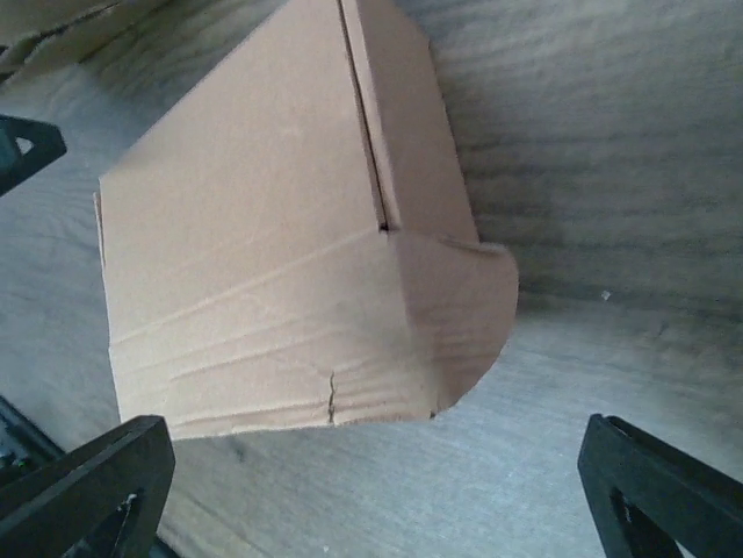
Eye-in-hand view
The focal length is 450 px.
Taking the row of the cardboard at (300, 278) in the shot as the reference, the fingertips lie below it.
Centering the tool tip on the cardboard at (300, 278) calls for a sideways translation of 0.9 in to the left.
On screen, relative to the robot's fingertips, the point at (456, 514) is lower.
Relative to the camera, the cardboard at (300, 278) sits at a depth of 5.6 in.
